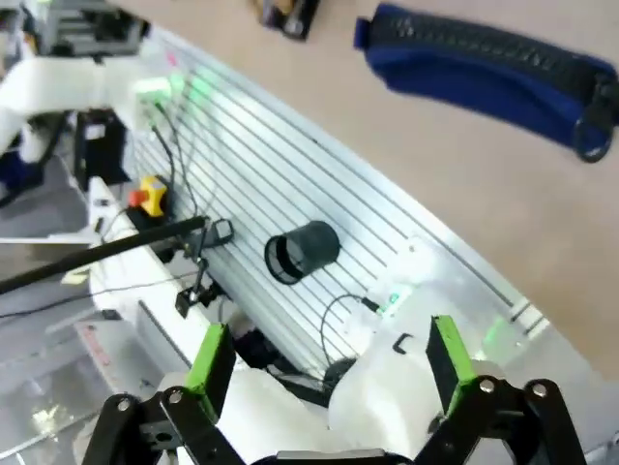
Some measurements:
1. Pretend the robot grabs the navy pencil case at (557, 92) and brings it to the black cylinder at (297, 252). Does the gripper carry it left or right in the frame?
Left
2. The gripper's maximum opening is 100mm. Is the black cylinder too wide to go between the fingers? (Y/N)
N
3. Is the navy pencil case at (557, 92) located up or down from the black cylinder, as seen in the picture?
Up
4. Is the navy pencil case at (557, 92) farther from the camera or closer to it than the black cylinder?
Closer
